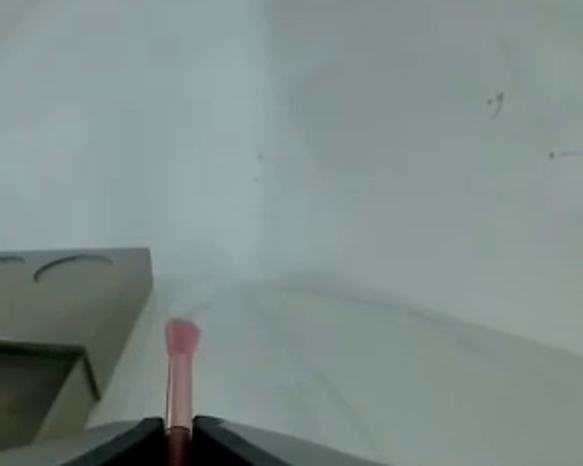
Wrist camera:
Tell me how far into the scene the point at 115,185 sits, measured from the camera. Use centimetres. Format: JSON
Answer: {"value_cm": 47.5}
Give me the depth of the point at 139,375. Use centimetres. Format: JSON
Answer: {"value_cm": 18.5}
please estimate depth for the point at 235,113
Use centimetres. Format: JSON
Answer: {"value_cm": 35.9}
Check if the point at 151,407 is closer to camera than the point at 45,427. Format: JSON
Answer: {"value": false}
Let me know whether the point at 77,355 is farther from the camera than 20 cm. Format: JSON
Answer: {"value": false}
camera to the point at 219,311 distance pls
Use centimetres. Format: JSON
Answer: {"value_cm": 29.1}
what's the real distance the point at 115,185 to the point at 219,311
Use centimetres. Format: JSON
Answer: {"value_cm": 34.8}
